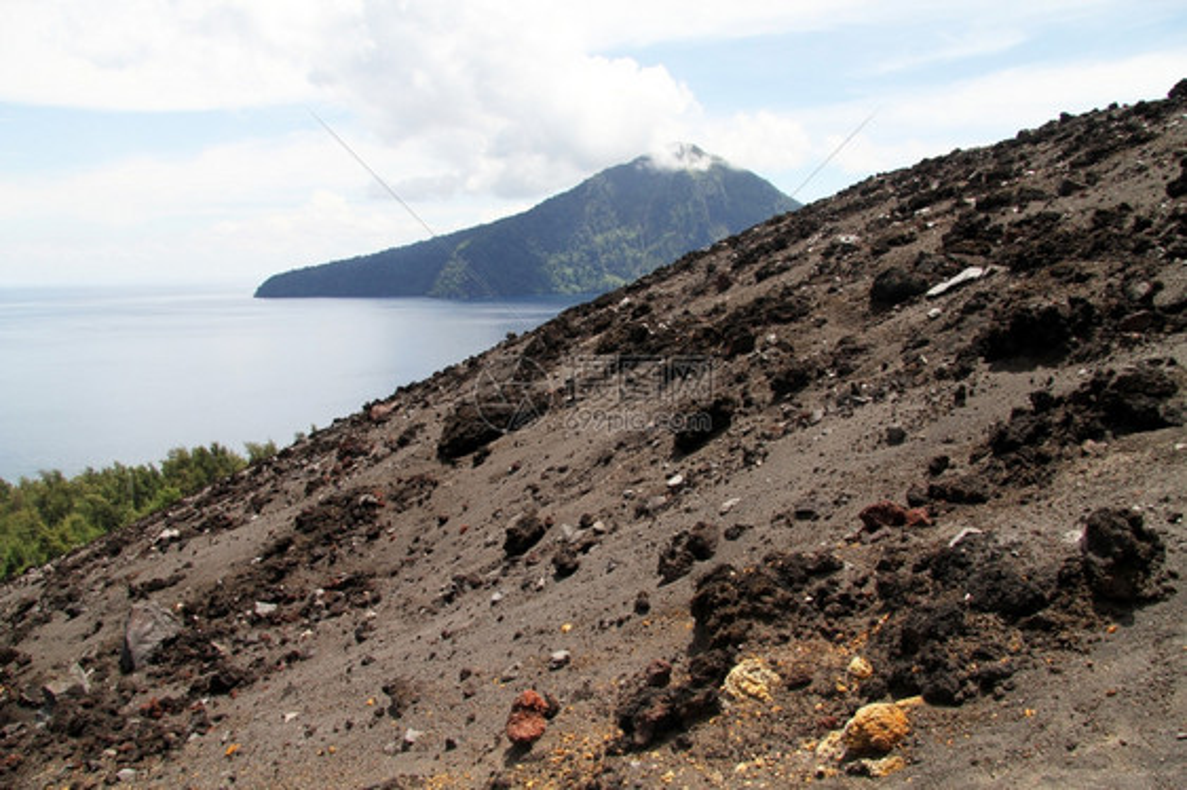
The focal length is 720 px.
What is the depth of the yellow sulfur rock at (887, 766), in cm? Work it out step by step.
Edges: (869, 772), (905, 760)
Physical span ≈ 25.0 cm
Span in pixels = √((905 − 869)² + (772 − 760)²) = 38 px
Distance = focal length × physical span ÷ span in pixels = 720 × 25.0 ÷ 38 = 473.7 cm
